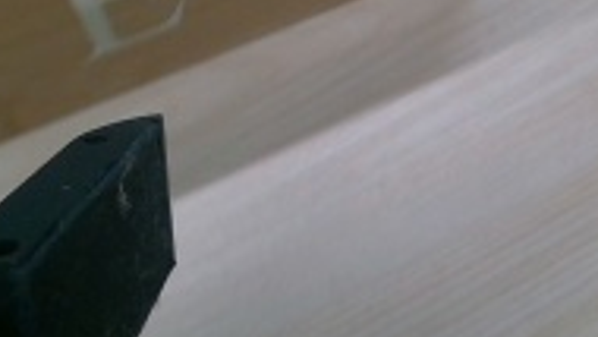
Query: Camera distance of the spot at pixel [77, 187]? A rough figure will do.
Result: Approx. 8 cm.
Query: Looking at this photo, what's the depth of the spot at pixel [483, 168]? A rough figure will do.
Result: Approx. 18 cm.
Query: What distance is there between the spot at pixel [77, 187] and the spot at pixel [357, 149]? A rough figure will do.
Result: Approx. 11 cm.
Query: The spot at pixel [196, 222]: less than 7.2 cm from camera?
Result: No.
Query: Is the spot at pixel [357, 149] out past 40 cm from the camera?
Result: No.
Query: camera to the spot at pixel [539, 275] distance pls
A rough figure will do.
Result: Approx. 16 cm.
